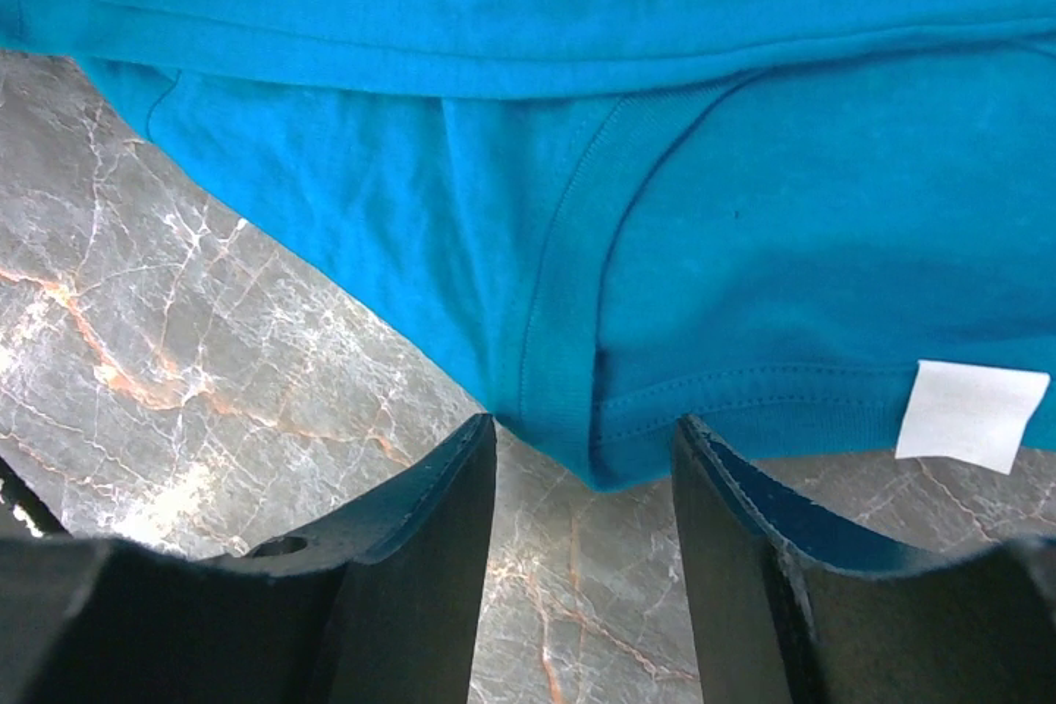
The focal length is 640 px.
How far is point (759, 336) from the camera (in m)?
0.147
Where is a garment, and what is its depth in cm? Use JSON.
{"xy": [681, 206], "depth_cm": 14.7}
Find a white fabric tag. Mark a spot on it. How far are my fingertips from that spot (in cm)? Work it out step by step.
Where the fingertips would meet: pixel (582, 425), depth ≈ 15.0 cm
White fabric tag: pixel (974, 404), depth ≈ 13.5 cm
Ahead = object depth − fingertip depth = 13.5 − 15.0 = -1.5 cm
Right of the fingertips ≈ 8.4 cm
Down from the fingertips ≈ -0.6 cm
Distance = √(ahead² + right² + down²) = √((-1.5)² + 8.4² + (-0.6)²) = 8.6 cm
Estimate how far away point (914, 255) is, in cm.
14.4
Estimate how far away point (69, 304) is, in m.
0.172
